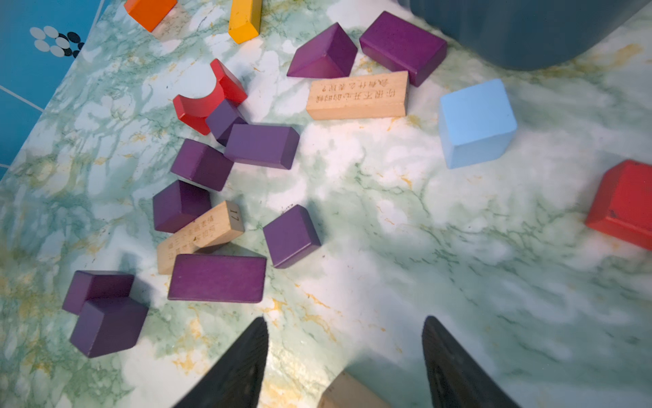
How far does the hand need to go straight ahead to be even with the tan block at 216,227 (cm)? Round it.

Approximately 8 cm

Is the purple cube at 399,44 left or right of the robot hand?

Right

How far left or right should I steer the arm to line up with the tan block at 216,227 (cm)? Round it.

Left: 9 cm

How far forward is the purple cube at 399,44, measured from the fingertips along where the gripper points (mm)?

Approximately 130 mm

